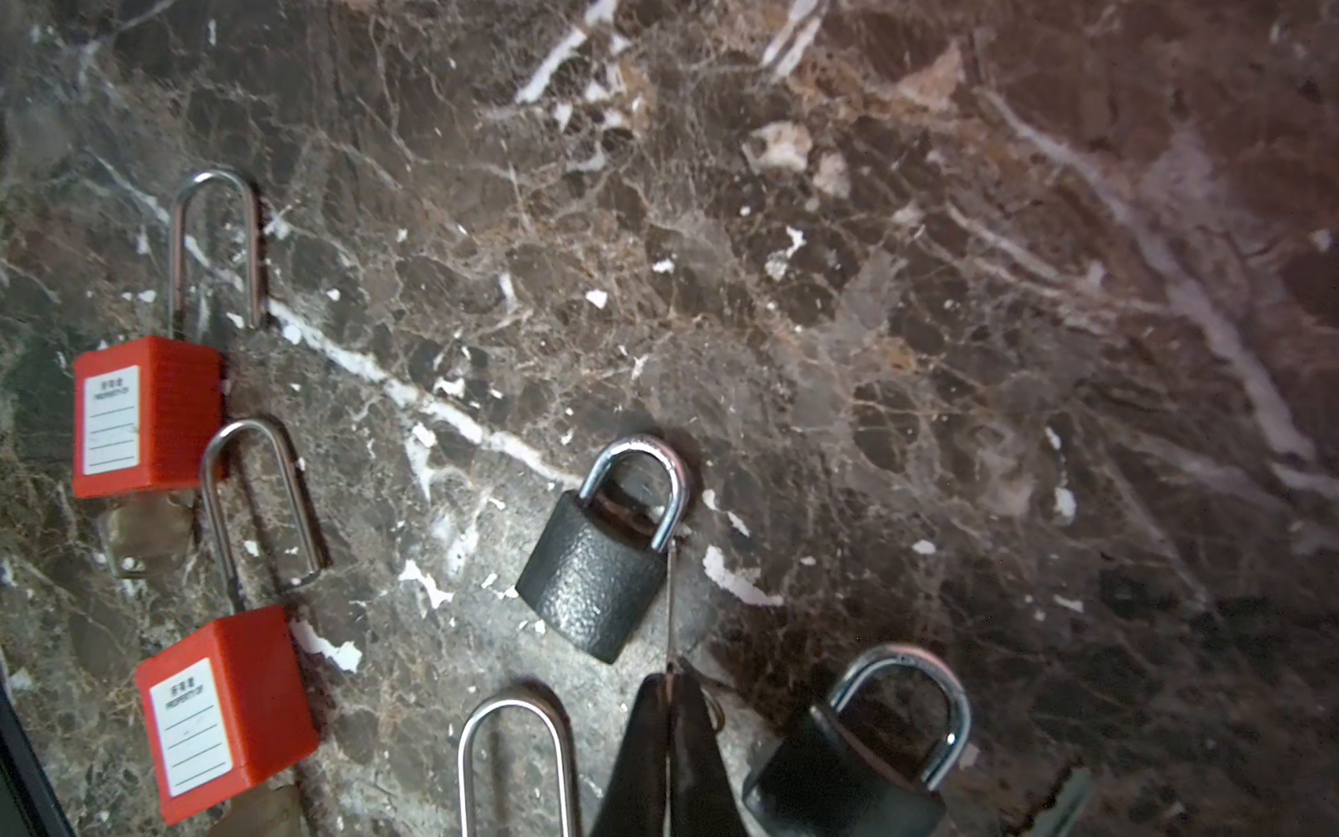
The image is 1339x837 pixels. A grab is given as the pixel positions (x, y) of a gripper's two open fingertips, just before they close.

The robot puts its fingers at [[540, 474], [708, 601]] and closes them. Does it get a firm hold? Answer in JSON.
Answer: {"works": true}

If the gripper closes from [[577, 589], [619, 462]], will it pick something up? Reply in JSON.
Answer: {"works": false, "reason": "too_narrow"}

